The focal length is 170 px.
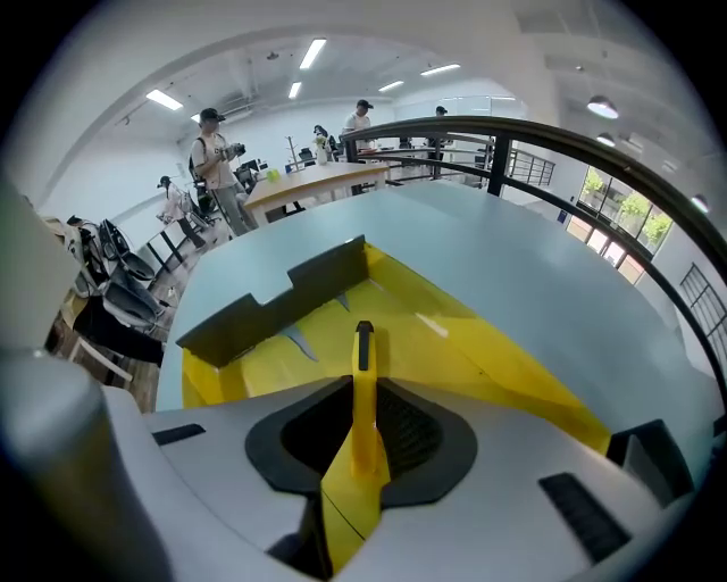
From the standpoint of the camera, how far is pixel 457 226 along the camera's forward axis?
10.83 inches

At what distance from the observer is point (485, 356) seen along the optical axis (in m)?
0.109

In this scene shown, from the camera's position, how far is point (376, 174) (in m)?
0.865

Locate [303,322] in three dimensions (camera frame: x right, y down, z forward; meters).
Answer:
(-0.060, 0.031, 0.162)

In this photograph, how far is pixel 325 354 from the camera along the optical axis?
14.1cm

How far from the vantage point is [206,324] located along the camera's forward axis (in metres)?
0.112

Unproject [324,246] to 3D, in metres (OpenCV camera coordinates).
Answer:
(-0.065, -0.073, 0.269)

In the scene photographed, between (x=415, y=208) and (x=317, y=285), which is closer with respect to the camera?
(x=317, y=285)

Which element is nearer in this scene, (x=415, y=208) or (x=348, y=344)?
(x=348, y=344)

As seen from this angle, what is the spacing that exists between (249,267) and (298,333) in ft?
0.595

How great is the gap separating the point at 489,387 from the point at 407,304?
10.1 centimetres

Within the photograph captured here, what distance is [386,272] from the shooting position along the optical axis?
6.53 inches

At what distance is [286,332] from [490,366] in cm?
17.8

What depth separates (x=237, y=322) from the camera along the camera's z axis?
0.427ft

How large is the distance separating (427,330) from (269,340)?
0.148 m

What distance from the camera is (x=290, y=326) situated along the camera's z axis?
0.159 meters

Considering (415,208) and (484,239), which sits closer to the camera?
(484,239)
